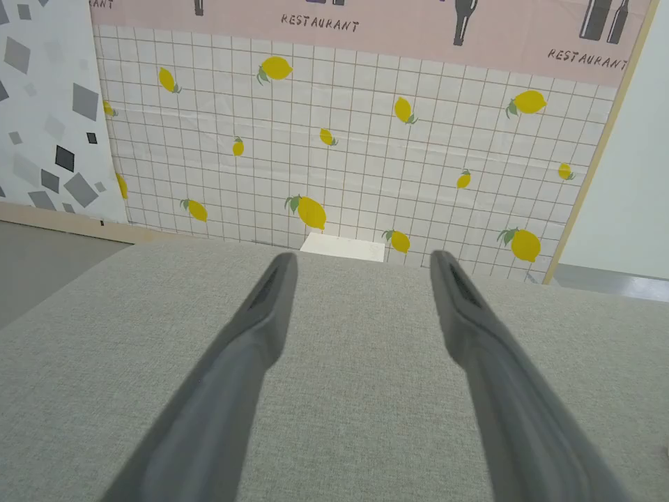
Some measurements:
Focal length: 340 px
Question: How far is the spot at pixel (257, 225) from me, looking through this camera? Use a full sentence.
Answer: The depth of the spot at pixel (257, 225) is 98.3 cm.

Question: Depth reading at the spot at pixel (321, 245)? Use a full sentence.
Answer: Looking through the camera, the spot at pixel (321, 245) is about 90.9 cm away.

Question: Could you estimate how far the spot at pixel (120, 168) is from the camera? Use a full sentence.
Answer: The image puts the spot at pixel (120, 168) at a depth of 96.6 cm.

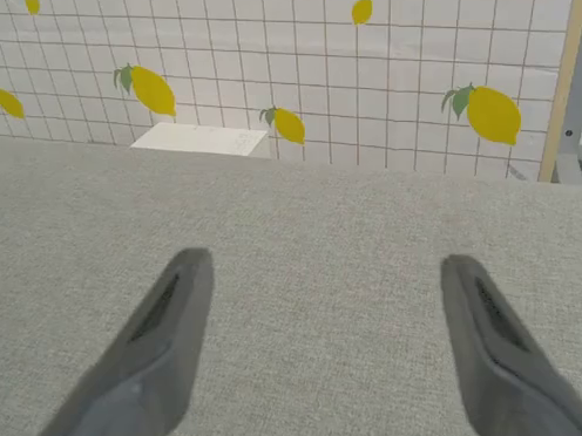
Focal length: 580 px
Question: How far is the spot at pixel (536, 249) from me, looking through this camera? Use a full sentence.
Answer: The depth of the spot at pixel (536, 249) is 33.4 cm.

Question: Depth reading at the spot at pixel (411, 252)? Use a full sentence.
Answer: Looking through the camera, the spot at pixel (411, 252) is about 33.7 cm away.

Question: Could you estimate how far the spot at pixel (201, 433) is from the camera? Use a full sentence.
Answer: The image puts the spot at pixel (201, 433) at a depth of 24.2 cm.

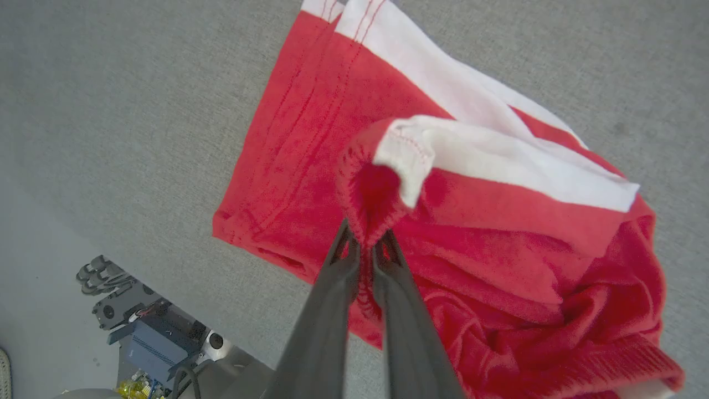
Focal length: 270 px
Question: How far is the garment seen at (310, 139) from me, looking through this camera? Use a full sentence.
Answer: The depth of the garment seen at (310, 139) is 16.2 cm.

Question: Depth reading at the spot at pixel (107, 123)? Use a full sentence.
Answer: Looking through the camera, the spot at pixel (107, 123) is about 19.5 cm away.

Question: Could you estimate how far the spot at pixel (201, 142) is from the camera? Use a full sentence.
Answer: The image puts the spot at pixel (201, 142) at a depth of 18.1 cm.

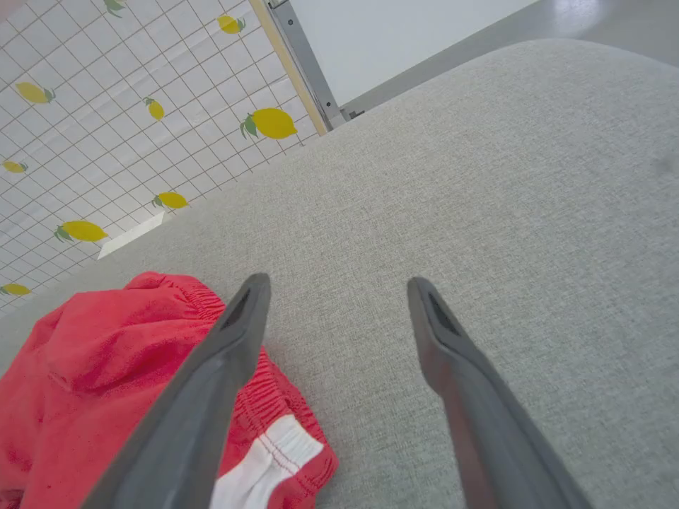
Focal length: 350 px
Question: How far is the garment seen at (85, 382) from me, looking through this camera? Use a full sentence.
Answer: The depth of the garment seen at (85, 382) is 18.2 cm.

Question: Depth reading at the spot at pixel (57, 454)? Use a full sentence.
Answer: Looking through the camera, the spot at pixel (57, 454) is about 17.0 cm away.

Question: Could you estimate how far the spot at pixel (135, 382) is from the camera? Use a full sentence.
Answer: The image puts the spot at pixel (135, 382) at a depth of 18.7 cm.

